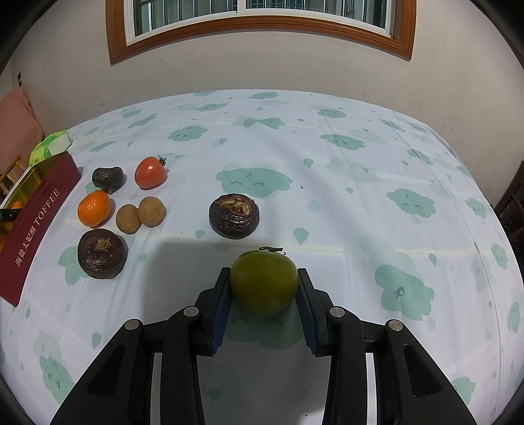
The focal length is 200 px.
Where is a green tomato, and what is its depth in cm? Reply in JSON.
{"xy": [263, 281], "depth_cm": 9.7}
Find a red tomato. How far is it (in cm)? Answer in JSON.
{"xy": [149, 172], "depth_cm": 17.3}
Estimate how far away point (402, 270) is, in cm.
12.8
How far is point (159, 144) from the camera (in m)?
0.250
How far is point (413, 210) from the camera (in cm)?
17.2
